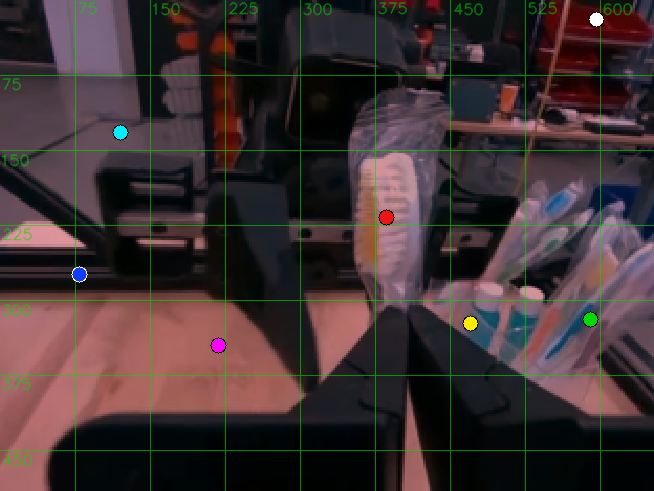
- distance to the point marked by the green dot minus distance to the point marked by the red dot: 21.5 cm
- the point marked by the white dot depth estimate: 418.2 cm
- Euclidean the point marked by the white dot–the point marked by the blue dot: 523.0 cm
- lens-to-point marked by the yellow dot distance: 41.3 cm
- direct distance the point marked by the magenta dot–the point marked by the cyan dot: 413.6 cm
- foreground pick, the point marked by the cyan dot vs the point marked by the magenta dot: The point marked by the magenta dot
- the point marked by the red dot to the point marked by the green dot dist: 29.4 cm
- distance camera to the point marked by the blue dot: 53.4 cm
